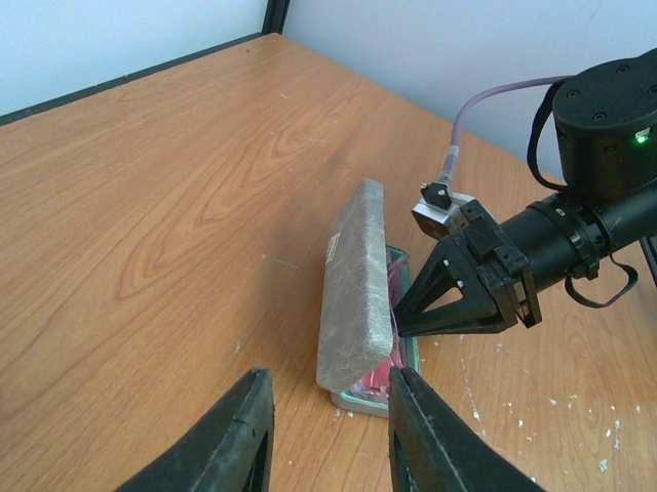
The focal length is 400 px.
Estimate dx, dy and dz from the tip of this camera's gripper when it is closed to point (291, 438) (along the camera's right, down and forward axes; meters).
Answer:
(-0.023, 0.084, 0.154)

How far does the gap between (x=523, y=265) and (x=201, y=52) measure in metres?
0.556

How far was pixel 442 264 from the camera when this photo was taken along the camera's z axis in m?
0.306

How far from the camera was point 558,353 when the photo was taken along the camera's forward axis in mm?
384

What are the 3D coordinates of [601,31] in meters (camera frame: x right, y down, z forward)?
(0.415, -0.326, 0.598)

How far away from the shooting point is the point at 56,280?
0.269 m

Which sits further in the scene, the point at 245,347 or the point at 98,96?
the point at 98,96

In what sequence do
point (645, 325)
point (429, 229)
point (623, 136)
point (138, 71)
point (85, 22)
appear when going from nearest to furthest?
point (623, 136) < point (429, 229) < point (85, 22) < point (645, 325) < point (138, 71)

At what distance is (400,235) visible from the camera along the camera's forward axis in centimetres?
43.2

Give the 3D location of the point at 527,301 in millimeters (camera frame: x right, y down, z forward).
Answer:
(139, 38, 275)

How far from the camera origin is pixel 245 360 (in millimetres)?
275

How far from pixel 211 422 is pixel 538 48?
0.760 meters

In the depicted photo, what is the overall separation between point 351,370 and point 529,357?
0.702 ft

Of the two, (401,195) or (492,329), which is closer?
(492,329)

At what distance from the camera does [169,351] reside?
0.858ft

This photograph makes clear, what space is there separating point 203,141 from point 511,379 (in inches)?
14.92

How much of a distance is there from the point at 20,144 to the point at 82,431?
26.3 cm

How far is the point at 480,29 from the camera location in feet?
2.134

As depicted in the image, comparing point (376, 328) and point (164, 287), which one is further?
point (164, 287)

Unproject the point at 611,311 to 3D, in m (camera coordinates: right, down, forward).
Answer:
(0.334, 0.075, 0.464)

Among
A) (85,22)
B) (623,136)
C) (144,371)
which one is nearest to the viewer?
(623,136)

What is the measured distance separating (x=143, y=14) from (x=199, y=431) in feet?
1.821

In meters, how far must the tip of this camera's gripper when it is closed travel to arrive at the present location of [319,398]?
0.191

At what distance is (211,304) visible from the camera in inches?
11.65

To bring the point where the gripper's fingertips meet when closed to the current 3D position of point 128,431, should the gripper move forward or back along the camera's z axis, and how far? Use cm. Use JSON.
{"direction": "forward", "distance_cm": 12.7}

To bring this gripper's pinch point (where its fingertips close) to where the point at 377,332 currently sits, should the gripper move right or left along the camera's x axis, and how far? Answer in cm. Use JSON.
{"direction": "right", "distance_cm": 2.7}

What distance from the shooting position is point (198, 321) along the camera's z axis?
283mm
